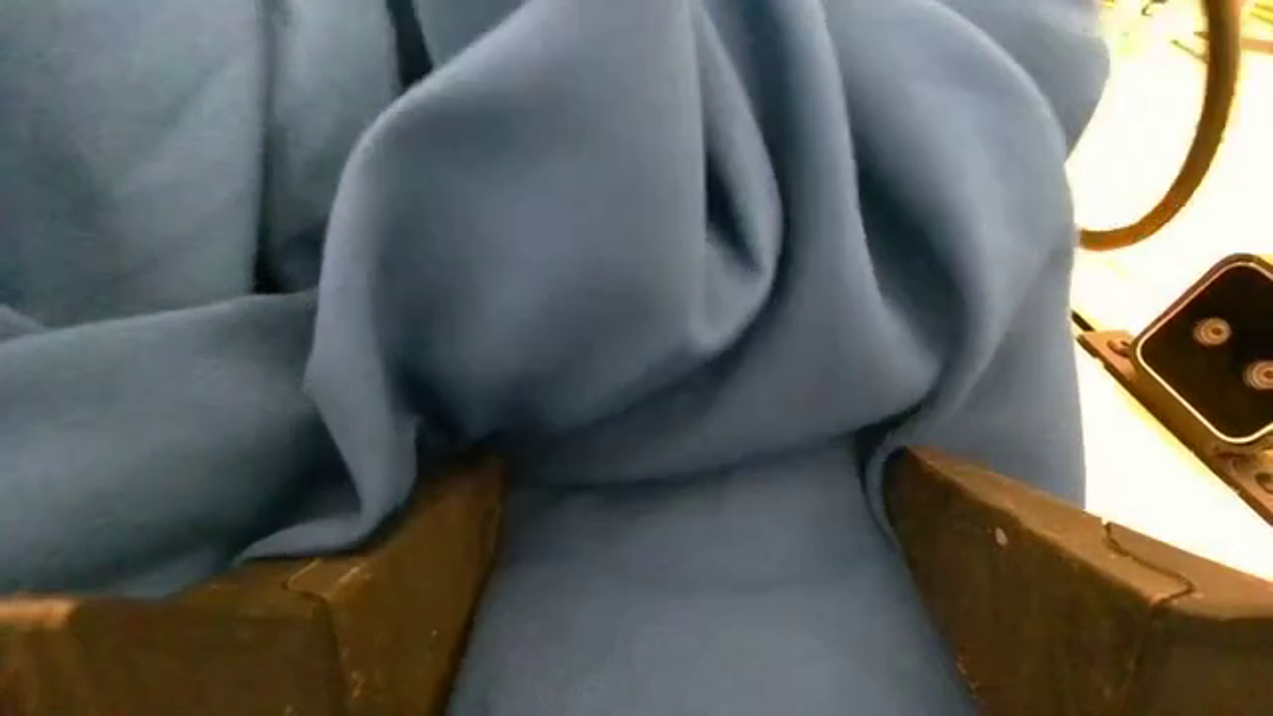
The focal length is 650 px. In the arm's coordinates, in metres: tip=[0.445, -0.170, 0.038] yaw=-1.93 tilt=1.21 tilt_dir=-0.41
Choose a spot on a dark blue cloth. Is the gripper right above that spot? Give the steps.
Dark blue cloth: pixel (677, 416)
Going straight down, the gripper lands at: (701, 476)
Gap right in the picture ≈ -0.008 m
Gap up in the picture ≈ -0.004 m
Picture right, in the arm's axes = (cos(yaw), sin(yaw)) = (cos(-1.93), sin(-1.93)) = (-0.352, -0.936)
Picture up, in the arm's axes = (-sin(yaw), cos(yaw)) = (0.936, -0.352)
Move = gap right × picture right + gap up × picture up = -0.008 × (-0.352, -0.936) + (-0.004) × (0.936, -0.352) = (-0.001, 0.009) m
New position = tip + move = (0.445, -0.170) + (-0.001, 0.009) = (0.444, -0.161) m
Distance to move = √((-0.001)² + 0.009²) = 0.009 m
Lined up (within 0.02 m)? 0.009 < 0.02, so yes
